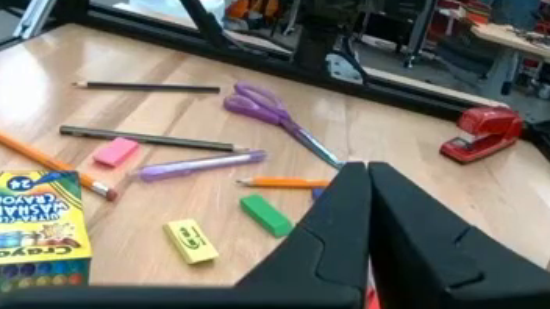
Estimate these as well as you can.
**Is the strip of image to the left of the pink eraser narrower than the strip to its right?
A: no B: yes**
B

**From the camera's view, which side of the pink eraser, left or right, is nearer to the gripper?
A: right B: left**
A

